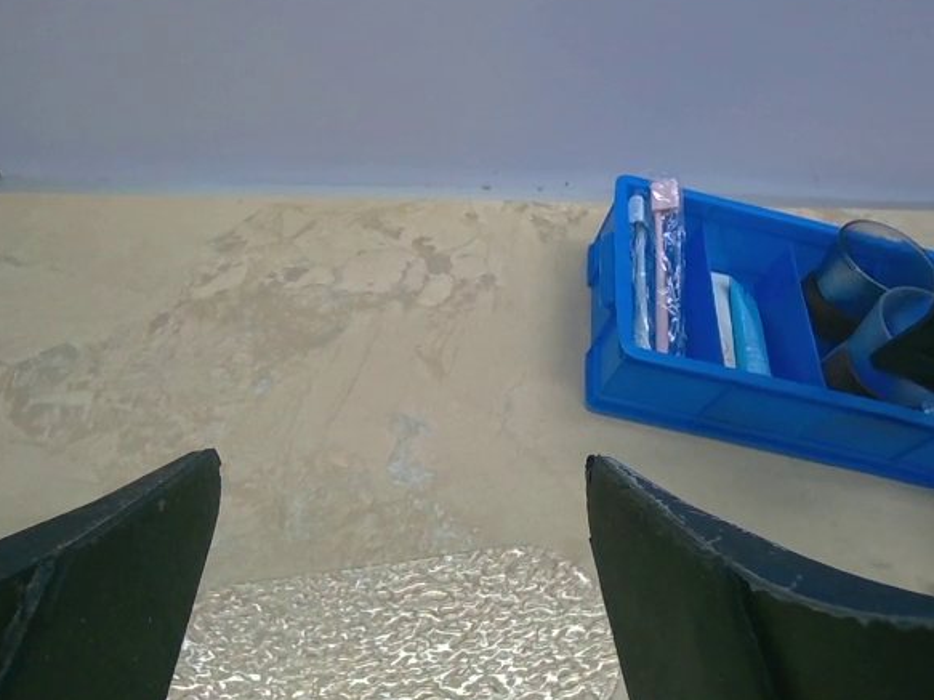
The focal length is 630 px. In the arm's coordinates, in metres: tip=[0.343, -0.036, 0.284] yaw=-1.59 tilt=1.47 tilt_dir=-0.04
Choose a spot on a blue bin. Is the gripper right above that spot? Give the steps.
Blue bin: pixel (785, 412)
Going straight down, the gripper lands at: (353, 675)
Gap right in the picture ≈ 0.306 m
Gap up in the picture ≈ 0.173 m
Picture right, in the arm's axes = (cos(yaw), sin(yaw)) = (cos(-1.59), sin(-1.59)) = (-0.019, -1.000)
Picture up, in the arm's axes = (-sin(yaw), cos(yaw)) = (1.000, -0.019)
Move = gap right * picture right + gap up * picture up = 0.306 * (-0.019, -1.000) + 0.173 * (1.000, -0.019) = (0.167, -0.309) m
New position = tip + move = (0.343, -0.036) + (0.167, -0.309) = (0.510, -0.345) m
Length of the move = sqrt(0.167^2 + (-0.309)^2) = 0.351 m
Lined up (within 0.02 m)? 0.351 >= 0.02, so no
